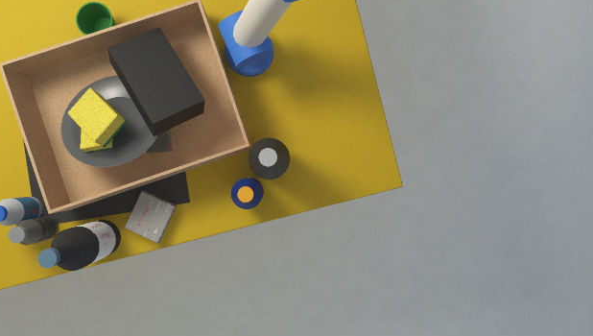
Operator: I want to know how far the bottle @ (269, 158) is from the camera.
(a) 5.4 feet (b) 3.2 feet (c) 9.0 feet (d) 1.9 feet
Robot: (b) 3.2 feet
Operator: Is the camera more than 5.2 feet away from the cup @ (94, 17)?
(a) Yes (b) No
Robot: (b) No
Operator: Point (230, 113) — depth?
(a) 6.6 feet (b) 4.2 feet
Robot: (b) 4.2 feet
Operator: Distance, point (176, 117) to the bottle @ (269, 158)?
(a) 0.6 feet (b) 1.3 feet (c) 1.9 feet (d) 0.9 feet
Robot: (d) 0.9 feet
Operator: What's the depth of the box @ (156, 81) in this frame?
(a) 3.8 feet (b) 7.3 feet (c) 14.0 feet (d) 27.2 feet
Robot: (a) 3.8 feet
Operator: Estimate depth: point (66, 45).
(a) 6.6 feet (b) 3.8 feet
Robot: (b) 3.8 feet
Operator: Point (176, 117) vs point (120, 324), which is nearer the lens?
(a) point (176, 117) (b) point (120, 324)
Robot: (a) point (176, 117)
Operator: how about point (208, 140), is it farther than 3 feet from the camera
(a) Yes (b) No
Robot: (a) Yes
